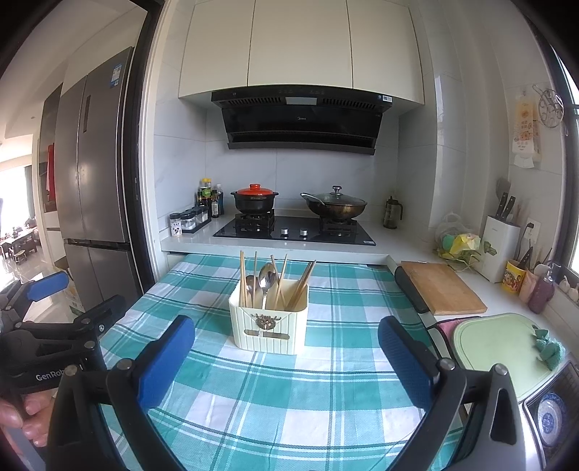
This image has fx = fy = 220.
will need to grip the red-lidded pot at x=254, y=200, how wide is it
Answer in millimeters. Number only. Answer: 215
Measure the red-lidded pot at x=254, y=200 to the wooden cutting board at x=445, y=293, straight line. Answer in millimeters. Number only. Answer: 908
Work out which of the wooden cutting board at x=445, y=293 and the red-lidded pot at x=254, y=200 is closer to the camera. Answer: wooden cutting board
